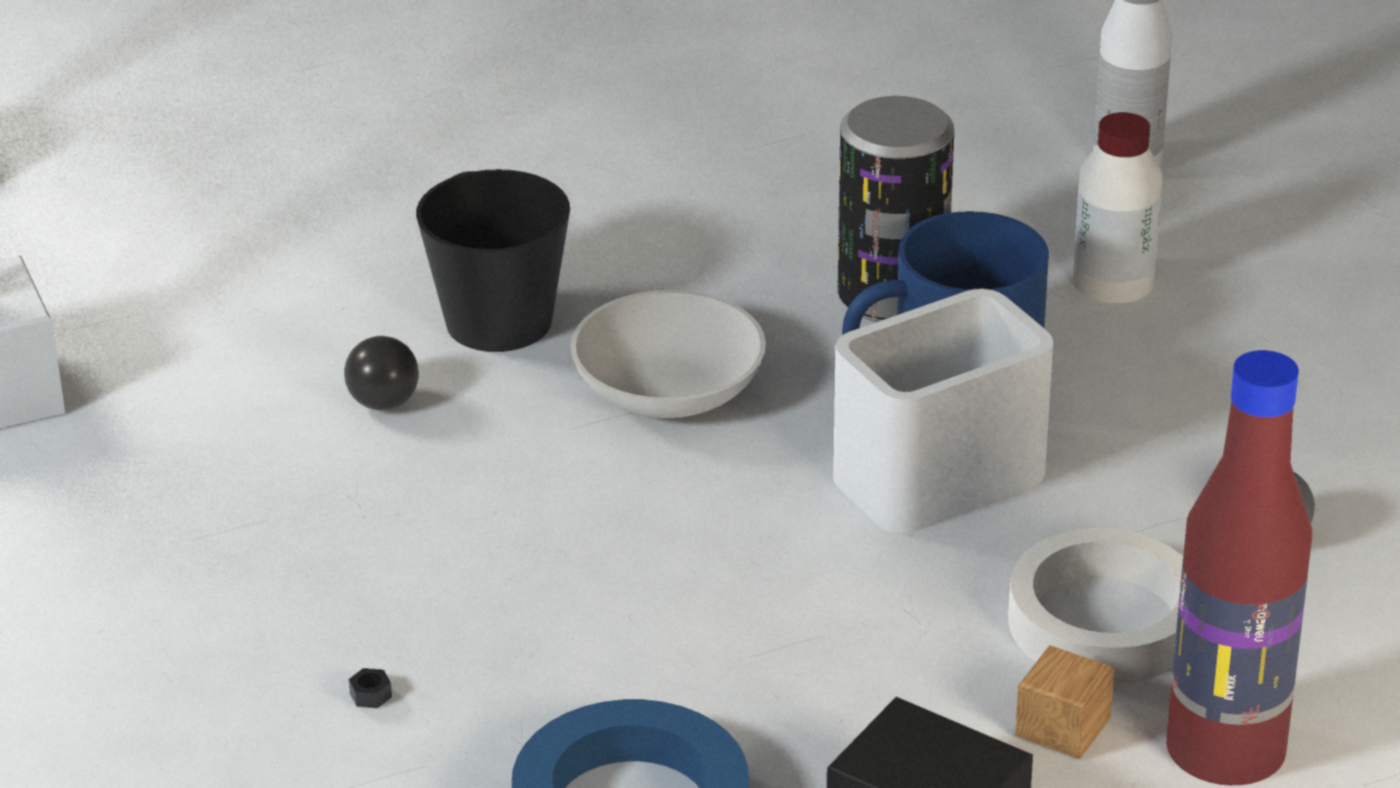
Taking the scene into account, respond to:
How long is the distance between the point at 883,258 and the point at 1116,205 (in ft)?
0.460

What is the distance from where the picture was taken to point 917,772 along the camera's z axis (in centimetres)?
163.1

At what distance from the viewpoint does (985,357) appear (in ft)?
6.273

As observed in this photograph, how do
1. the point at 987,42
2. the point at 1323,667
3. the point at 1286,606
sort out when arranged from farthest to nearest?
the point at 987,42 > the point at 1323,667 > the point at 1286,606

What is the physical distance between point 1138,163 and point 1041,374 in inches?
8.03

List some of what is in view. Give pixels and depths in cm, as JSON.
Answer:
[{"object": "bin", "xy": [941, 410], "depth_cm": 182.5}]

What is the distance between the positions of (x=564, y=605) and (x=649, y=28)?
0.620 meters

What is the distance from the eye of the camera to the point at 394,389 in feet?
6.349

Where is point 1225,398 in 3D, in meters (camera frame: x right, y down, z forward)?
(0.301, 0.003, 1.961)

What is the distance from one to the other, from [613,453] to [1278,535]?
17.68 inches

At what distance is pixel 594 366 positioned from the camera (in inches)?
77.57

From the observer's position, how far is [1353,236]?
209.9 centimetres

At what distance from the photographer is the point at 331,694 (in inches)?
69.15

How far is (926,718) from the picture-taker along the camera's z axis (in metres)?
1.663

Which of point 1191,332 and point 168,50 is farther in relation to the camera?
point 168,50

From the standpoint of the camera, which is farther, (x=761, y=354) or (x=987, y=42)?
(x=987, y=42)

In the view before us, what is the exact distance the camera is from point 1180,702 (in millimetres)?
1685

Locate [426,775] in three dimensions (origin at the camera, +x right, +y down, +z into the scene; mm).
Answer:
(-136, 190, 1705)
